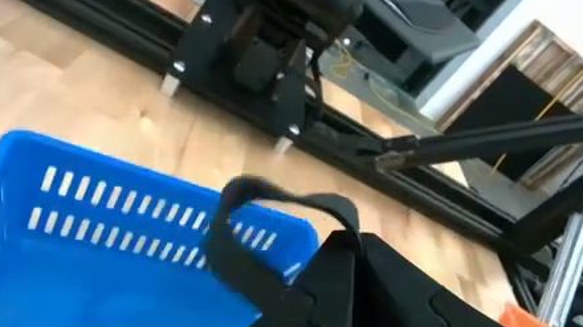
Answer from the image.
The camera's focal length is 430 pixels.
The image puts the spot at x=56, y=273 at a depth of 23.1 centimeters.
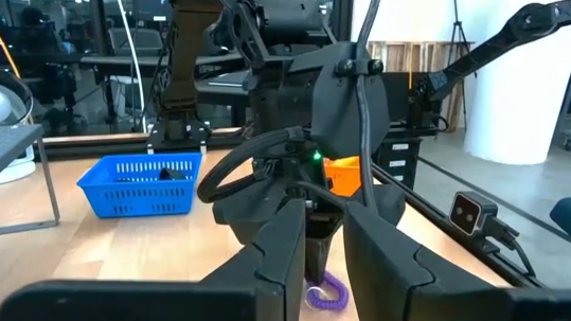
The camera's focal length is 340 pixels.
The image puts the spot at x=394, y=206 at a depth of 28.2 centimeters.
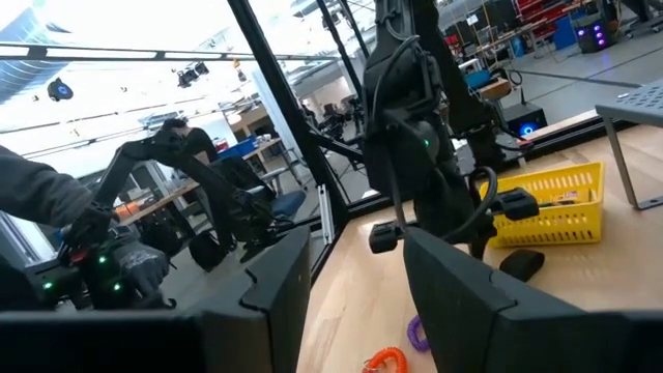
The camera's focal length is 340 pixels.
The image puts the spot at x=288, y=207 at a depth of 278.3 centimeters.
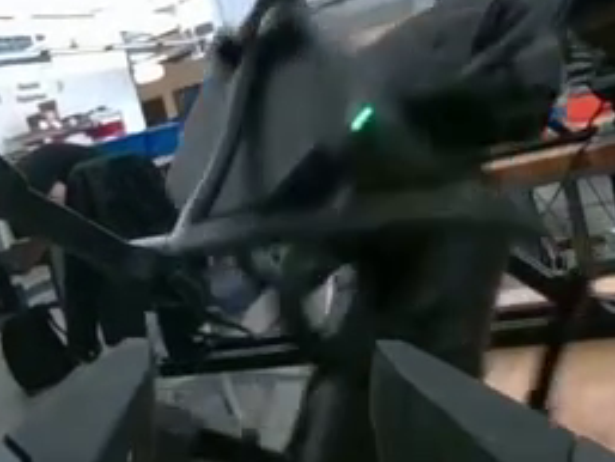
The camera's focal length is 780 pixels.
The image puts the spot at x=599, y=173 at a depth of 191.3 centimeters.
